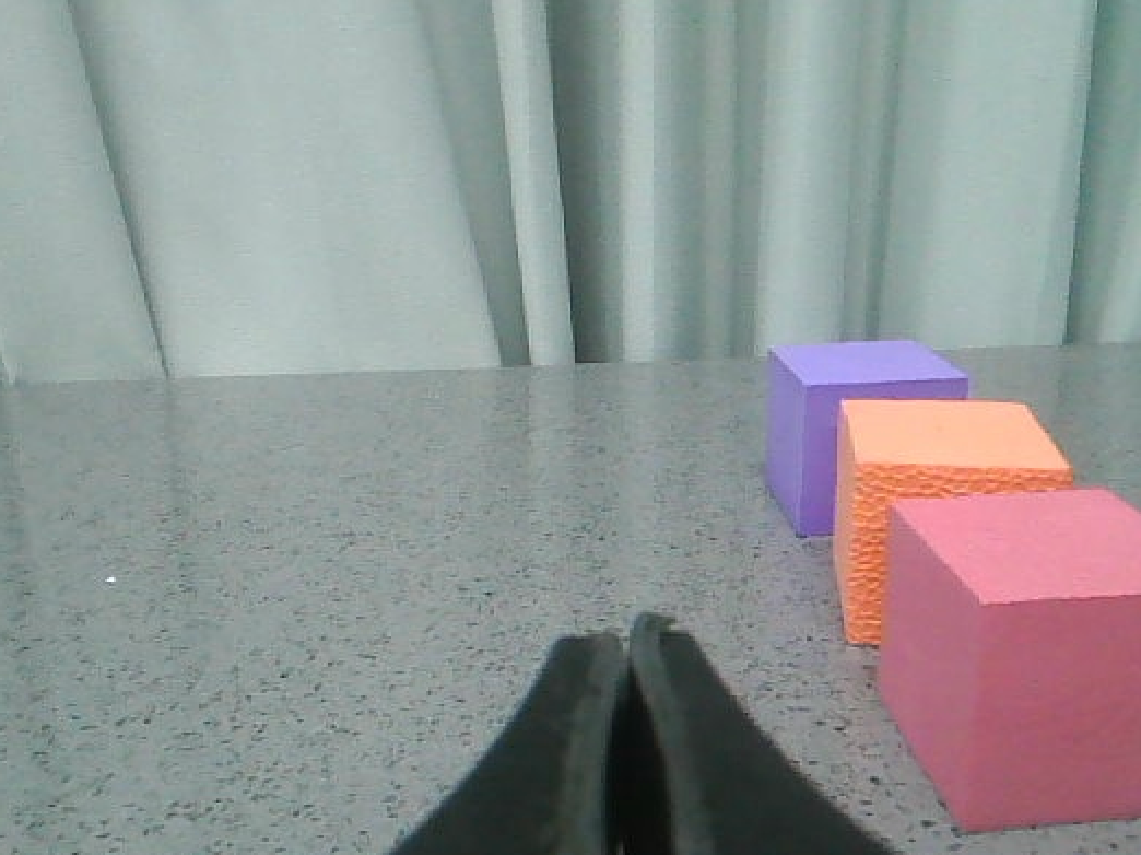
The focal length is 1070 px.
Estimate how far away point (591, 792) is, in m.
0.080
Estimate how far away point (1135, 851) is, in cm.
24.2
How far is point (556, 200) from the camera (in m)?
0.634
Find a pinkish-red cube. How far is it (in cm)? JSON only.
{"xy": [1063, 643], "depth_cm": 23.4}
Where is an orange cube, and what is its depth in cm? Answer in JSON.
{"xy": [903, 449], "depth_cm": 31.9}
